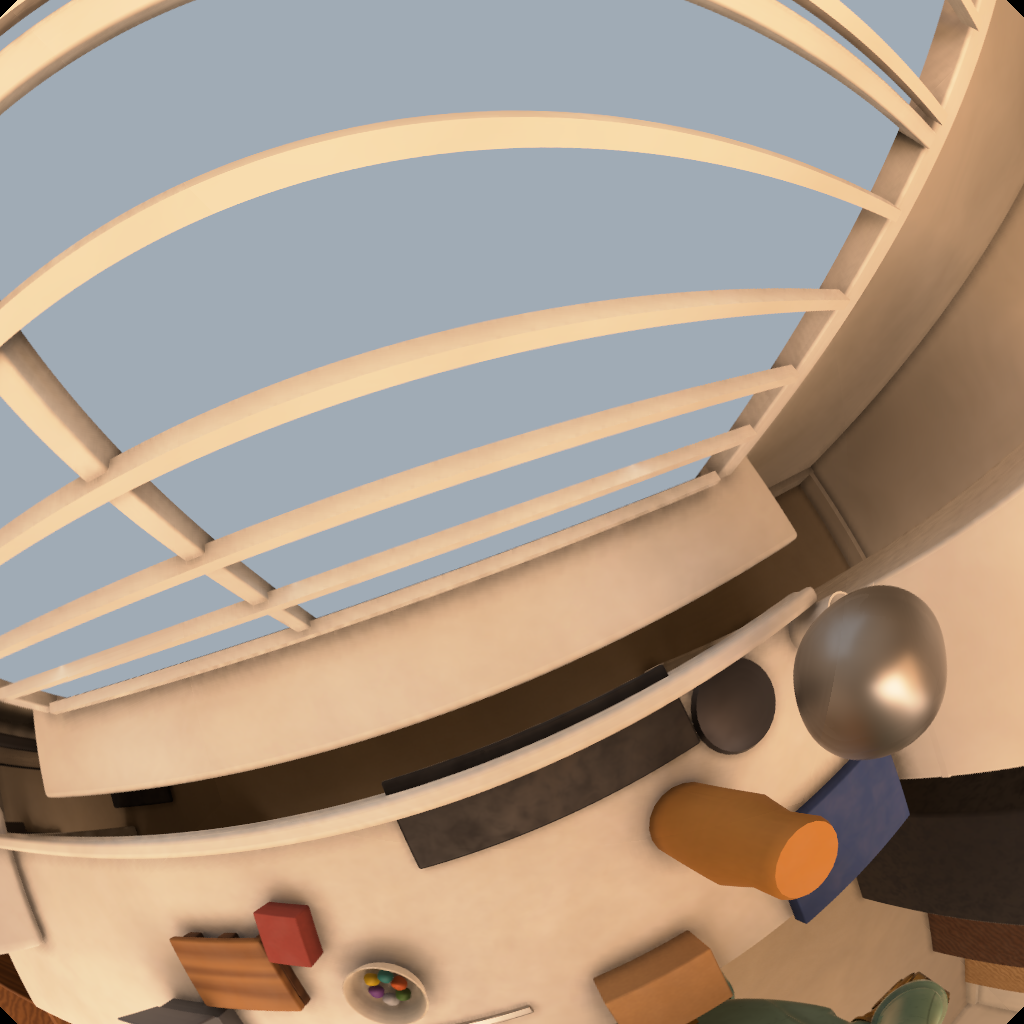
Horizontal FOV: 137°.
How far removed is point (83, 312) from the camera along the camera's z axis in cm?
12.8

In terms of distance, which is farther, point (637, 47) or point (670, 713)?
point (670, 713)

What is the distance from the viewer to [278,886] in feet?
1.273

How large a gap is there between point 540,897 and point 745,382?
0.727m

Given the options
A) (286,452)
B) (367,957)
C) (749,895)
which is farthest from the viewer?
(749,895)

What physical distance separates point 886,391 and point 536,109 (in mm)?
1723

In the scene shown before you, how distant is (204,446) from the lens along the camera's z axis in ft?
0.699

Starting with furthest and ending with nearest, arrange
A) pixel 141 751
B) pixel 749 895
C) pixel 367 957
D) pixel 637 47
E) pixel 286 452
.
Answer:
pixel 141 751, pixel 749 895, pixel 367 957, pixel 286 452, pixel 637 47

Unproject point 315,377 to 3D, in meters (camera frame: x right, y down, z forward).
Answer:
(-0.117, -0.080, 0.229)

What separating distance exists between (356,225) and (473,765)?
58.8 cm

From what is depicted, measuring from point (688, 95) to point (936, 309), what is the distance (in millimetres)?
1393

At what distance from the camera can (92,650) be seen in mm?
380

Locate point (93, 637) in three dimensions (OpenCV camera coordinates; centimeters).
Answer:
(-55.7, 16.7, 35.9)

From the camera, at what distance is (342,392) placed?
23.4cm

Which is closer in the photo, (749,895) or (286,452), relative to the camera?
(286,452)

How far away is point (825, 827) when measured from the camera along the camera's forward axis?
0.244 m

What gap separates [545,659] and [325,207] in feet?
1.898

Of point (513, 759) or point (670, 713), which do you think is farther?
point (670, 713)

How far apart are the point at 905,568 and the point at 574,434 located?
0.569 m

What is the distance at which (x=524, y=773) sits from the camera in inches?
17.61

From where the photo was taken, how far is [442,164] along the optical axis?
16.7 centimetres

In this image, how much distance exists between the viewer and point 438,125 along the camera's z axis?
124 millimetres

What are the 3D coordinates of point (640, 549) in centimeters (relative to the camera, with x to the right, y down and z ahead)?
(21.0, 6.1, 68.0)
